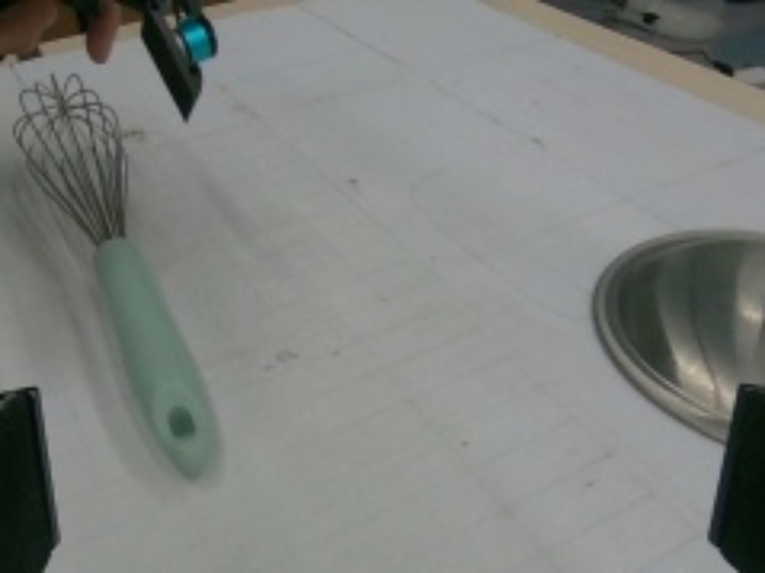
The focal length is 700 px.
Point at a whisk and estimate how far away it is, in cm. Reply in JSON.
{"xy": [68, 136], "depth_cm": 45.6}
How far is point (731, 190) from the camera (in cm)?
36.9
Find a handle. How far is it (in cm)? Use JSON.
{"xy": [164, 379], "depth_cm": 26.2}
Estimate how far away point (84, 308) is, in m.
0.325
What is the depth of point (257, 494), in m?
0.246
